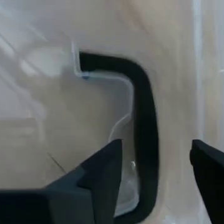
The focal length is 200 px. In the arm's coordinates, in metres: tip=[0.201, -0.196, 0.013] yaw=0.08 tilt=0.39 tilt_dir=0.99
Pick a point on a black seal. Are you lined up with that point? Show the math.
Black seal: at (145, 125)
Going straight down, the gripper lands at: (147, 140)
Error right in the picture ≈ -0.001 m
Error up in the picture ≈ 0.009 m
Picture right, in the arm's axes = (cos(yaw), sin(yaw)) = (cos(0.08), sin(0.08)) = (0.997, 0.080)
Picture up, in the arm's axes = (-sin(yaw), cos(yaw)) = (-0.080, 0.997)
Move = error right × picture right + error up × picture up = -0.001 × (0.997, 0.080) + 0.009 × (-0.080, 0.997) = (-0.002, 0.009) m
Goal = tip + move = (0.201, -0.196) + (-0.002, 0.009) = (0.199, -0.187) m
Distance to move = √((-0.002)² + 0.009²) = 0.009 m
Lined up (within 0.02 m)? 0.009 < 0.02, so yes
